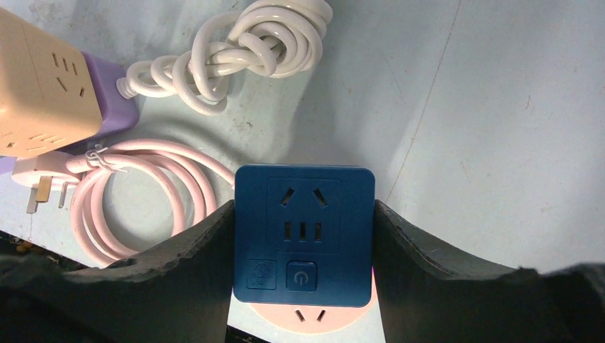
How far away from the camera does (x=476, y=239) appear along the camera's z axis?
8.61 inches

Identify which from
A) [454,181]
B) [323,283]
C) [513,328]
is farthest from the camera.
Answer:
[454,181]

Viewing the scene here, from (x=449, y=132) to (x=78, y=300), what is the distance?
0.22 m

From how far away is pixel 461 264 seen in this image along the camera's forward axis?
0.07m

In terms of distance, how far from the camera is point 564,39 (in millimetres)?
210

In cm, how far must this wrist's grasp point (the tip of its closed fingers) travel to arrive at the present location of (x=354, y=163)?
8.2

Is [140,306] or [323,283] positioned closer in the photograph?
[140,306]

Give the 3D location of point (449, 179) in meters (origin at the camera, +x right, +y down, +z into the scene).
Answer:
(0.103, 0.005, 0.217)

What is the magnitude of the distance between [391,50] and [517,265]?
0.585ft

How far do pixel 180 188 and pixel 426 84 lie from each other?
191 millimetres

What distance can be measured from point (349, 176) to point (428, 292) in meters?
0.06

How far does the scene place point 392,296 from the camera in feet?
0.35

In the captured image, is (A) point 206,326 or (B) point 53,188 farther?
(B) point 53,188

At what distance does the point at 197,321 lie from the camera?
91 mm

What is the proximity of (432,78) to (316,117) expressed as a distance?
0.282 feet

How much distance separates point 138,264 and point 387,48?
202 millimetres

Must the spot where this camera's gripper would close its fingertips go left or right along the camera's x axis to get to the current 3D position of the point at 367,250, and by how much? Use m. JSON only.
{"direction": "right", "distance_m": 0.026}

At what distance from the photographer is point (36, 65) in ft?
0.49

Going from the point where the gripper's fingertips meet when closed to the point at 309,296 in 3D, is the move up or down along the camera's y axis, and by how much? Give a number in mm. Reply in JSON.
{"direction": "down", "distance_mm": 33}

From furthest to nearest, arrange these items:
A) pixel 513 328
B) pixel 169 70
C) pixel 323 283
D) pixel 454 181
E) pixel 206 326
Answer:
pixel 454 181 → pixel 169 70 → pixel 323 283 → pixel 206 326 → pixel 513 328

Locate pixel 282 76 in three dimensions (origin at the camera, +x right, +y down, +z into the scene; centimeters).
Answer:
(-1.5, -6.4, 20.5)

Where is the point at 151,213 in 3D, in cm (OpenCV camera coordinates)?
(-11.4, 3.1, 22.6)

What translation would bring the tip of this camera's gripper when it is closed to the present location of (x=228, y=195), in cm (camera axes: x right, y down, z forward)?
(-5.4, -0.1, 7.1)

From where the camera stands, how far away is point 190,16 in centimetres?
21.8

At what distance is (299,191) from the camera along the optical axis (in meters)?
0.13

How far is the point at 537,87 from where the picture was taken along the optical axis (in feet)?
0.70

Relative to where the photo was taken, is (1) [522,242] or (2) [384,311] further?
(1) [522,242]
